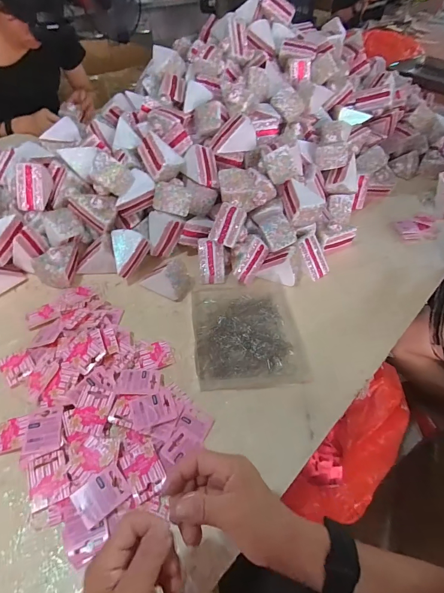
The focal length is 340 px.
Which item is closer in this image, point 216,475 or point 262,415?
point 216,475

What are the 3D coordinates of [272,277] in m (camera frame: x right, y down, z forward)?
(0.100, -0.038, 0.676)

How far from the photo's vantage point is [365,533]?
4.116 ft

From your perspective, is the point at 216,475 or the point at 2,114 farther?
the point at 2,114

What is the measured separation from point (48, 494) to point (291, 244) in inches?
22.08

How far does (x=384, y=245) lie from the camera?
2.736 feet

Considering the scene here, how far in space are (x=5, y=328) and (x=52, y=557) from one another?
36.3 centimetres

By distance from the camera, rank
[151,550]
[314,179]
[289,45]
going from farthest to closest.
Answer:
[289,45], [314,179], [151,550]

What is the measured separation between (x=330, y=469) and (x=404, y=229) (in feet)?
1.925

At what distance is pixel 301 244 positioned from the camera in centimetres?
69.5

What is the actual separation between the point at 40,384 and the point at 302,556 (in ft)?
1.353

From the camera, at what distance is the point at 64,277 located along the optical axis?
63.3 cm

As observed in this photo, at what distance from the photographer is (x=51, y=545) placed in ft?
1.308

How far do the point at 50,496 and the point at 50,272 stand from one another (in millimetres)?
371

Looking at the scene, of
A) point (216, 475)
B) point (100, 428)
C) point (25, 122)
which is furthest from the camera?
point (25, 122)

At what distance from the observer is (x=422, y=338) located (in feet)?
3.332

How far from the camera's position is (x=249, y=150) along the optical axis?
2.394 ft

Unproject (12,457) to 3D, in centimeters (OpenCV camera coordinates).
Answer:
(-27.9, 21.5, 45.5)

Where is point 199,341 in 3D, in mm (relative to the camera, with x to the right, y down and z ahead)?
(-39, 78, 589)

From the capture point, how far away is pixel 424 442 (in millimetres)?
1183

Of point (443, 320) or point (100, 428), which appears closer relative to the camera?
point (100, 428)

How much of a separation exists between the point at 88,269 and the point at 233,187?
0.331 metres

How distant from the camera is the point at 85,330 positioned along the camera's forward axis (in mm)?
548
